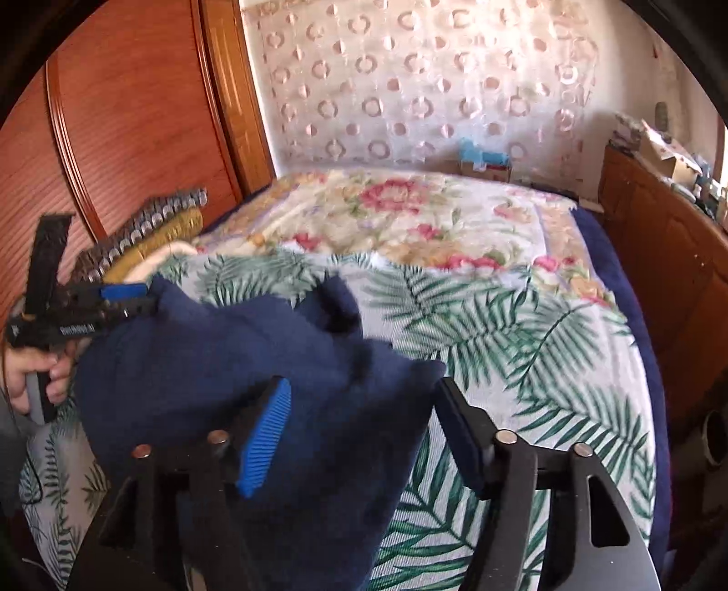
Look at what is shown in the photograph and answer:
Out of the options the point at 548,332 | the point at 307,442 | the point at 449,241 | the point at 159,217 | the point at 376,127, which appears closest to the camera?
the point at 307,442

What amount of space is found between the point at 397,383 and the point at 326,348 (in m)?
0.047

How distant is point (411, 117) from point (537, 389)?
1.778 meters

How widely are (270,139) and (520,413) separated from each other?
92.02 inches

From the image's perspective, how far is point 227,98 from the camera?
0.903 metres

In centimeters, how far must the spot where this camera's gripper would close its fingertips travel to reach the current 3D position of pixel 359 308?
8.0

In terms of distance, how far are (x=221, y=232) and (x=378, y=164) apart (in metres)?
1.249

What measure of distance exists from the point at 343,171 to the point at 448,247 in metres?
0.774

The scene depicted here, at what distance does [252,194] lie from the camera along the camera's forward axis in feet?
3.637

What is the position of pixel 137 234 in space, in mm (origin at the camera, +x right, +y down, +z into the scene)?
(-324, -107, 298)

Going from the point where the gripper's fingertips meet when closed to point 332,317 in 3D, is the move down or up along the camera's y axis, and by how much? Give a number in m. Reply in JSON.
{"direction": "up", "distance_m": 0.031}

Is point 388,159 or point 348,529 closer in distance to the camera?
point 348,529

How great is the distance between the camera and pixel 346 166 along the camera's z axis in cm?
180.7

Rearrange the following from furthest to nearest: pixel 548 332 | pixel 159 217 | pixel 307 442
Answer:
pixel 159 217 → pixel 548 332 → pixel 307 442

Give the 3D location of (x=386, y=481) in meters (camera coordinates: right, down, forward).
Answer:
(0.011, 0.077, 0.109)

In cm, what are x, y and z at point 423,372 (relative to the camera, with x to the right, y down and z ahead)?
(3.2, 3.4, 14.5)

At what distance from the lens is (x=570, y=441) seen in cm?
10.8

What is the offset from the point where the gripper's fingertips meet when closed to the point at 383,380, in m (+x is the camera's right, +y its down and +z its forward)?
(0.010, 0.001, 0.015)

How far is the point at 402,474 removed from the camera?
0.111m

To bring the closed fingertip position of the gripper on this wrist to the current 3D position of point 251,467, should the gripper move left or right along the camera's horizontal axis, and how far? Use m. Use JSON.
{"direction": "left", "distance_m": 0.033}

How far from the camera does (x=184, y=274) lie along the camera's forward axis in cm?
27.5

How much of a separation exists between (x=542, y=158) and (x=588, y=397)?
68.44 inches

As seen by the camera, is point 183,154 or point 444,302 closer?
point 444,302

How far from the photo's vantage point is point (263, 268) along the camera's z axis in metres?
0.257

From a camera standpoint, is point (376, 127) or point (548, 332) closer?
point (548, 332)

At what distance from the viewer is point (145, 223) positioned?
1.004ft

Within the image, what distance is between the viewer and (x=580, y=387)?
129 mm
